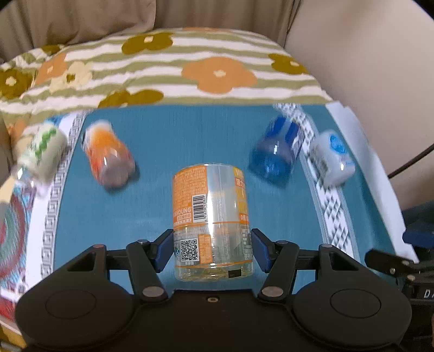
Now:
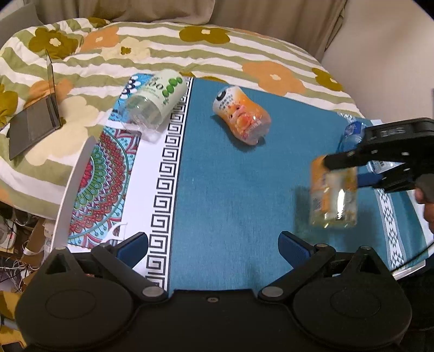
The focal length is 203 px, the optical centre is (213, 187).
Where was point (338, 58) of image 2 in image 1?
[301, 39]
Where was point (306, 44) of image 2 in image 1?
[266, 30]
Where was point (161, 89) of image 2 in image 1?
[35, 150]
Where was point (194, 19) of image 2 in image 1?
[140, 28]
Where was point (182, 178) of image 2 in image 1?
[59, 231]
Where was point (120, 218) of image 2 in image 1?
[25, 268]
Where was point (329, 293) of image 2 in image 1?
on the gripper
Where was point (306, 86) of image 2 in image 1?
[258, 77]
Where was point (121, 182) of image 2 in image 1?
[23, 237]
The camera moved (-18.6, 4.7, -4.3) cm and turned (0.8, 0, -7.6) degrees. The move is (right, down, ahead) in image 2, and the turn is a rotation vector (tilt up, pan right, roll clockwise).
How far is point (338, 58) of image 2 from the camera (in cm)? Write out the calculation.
Same point in image 1: (301, 39)
Lens distortion: too large to triangulate
Estimated depth: about 98.0 cm
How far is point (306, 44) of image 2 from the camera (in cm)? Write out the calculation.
Same point in image 1: (266, 30)
Lens distortion: too large to triangulate
Estimated depth: about 114.5 cm
